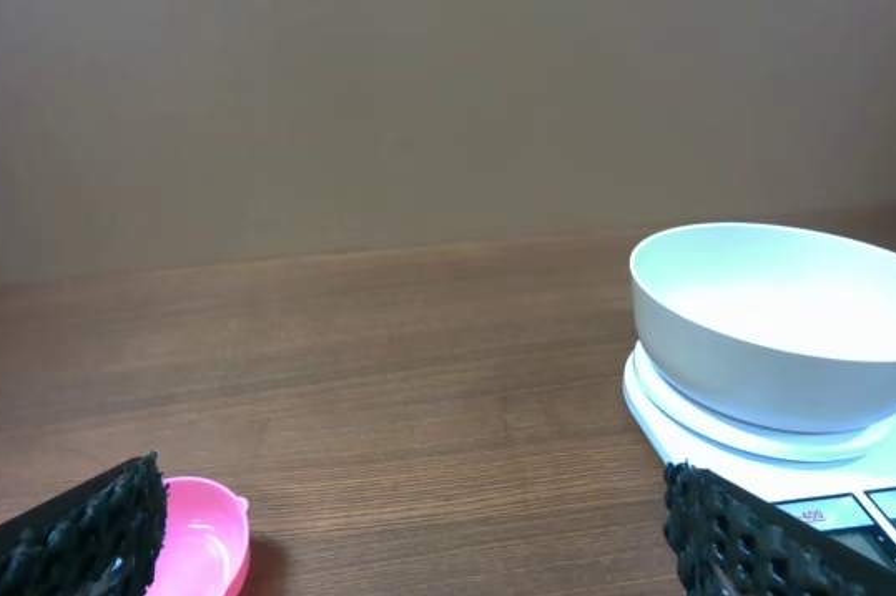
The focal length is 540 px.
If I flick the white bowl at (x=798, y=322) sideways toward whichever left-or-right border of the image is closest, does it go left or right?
right

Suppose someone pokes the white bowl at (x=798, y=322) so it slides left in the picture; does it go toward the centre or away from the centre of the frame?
toward the centre

